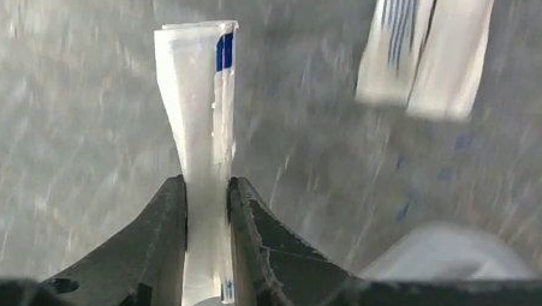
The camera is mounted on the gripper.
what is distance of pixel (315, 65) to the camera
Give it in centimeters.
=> About 18.4 centimeters.
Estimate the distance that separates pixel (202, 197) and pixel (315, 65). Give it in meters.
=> Close to 0.066 meters.
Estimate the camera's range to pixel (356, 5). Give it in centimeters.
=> Approximately 17.9 centimeters.
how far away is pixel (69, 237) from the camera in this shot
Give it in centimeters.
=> 19.9 centimeters, roughly.
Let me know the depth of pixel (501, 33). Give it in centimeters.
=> Estimated at 18.5 centimeters.
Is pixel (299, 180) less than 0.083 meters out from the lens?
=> no
